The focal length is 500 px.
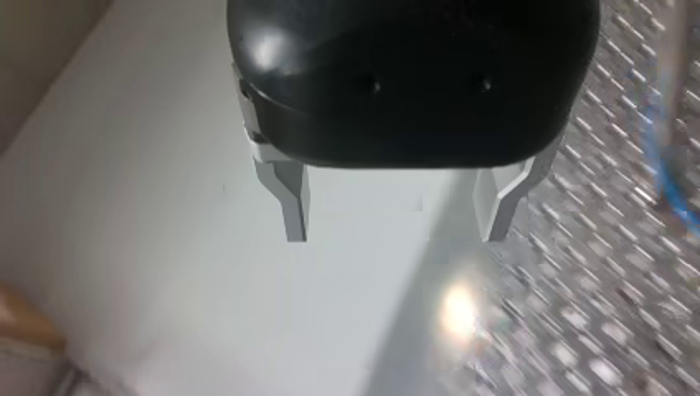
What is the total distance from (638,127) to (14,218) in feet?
6.353

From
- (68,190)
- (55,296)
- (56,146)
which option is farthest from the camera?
(56,146)

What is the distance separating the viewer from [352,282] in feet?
3.540

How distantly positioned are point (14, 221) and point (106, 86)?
566mm

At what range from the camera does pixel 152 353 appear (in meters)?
1.243

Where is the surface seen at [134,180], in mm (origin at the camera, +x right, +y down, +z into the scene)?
(-674, -100, 1533)

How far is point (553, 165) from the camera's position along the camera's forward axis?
302mm

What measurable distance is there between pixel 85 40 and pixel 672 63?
2.278 meters

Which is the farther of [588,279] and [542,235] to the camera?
[542,235]

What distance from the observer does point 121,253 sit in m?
1.416

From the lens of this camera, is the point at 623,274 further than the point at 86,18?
No

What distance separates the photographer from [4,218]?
68.02 inches

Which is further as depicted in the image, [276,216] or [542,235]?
[276,216]

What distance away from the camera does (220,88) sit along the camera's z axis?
1560mm

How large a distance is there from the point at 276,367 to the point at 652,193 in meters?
0.968

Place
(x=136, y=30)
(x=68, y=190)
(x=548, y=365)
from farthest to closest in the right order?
(x=136, y=30), (x=68, y=190), (x=548, y=365)

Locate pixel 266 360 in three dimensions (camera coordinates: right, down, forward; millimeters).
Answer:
(-199, 328, 1120)

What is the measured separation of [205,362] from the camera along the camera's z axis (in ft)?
3.867

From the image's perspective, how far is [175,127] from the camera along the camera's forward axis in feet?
5.135

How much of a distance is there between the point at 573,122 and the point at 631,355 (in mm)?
139

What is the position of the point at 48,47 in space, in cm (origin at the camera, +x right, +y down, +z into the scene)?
(-120.1, -65.2, 196.5)

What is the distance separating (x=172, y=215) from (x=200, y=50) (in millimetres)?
631

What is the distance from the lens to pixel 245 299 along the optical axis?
1.181 meters
